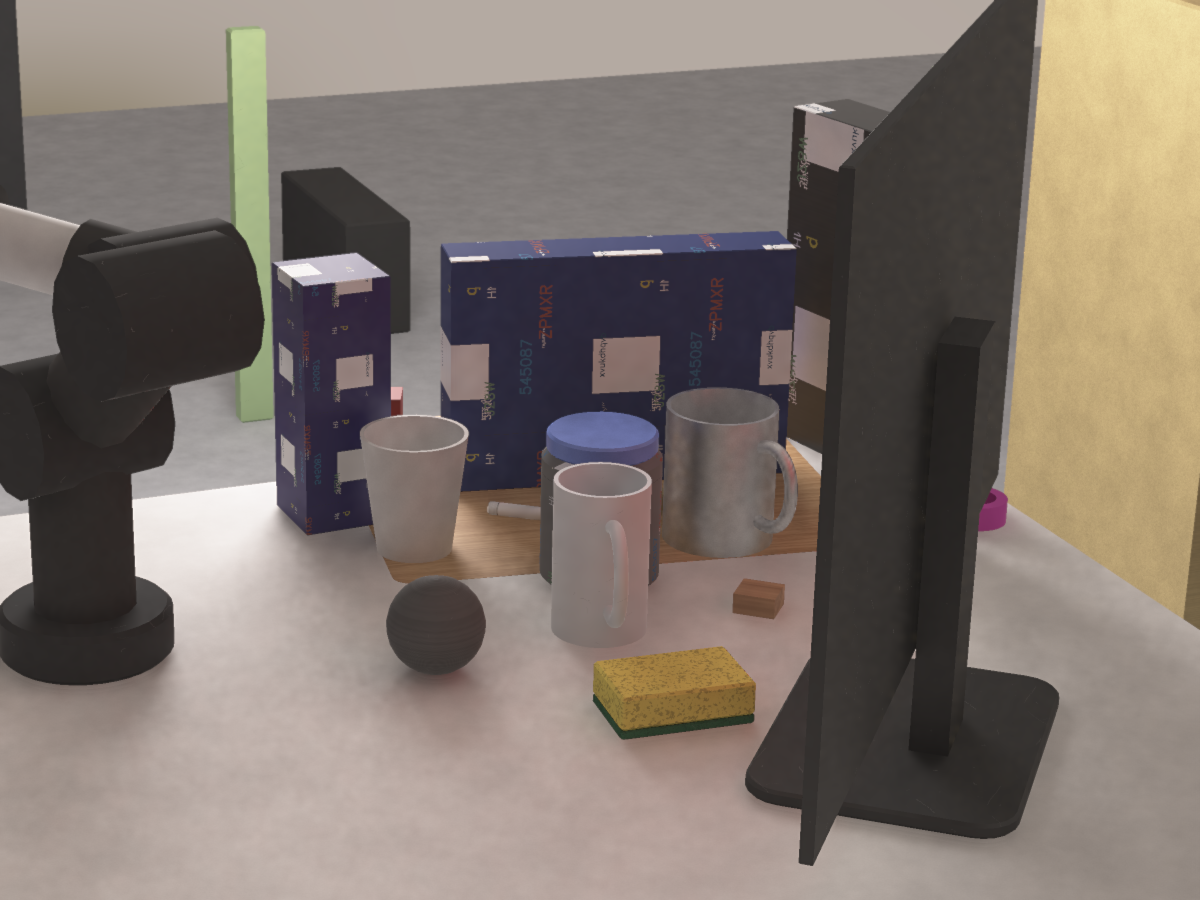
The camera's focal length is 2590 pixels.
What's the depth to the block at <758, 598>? It's about 6.0 ft away.
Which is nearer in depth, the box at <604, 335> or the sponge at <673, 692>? It's the sponge.
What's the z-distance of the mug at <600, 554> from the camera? I'd estimate 5.8 ft.
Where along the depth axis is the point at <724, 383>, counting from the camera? I'd say 6.8 ft.
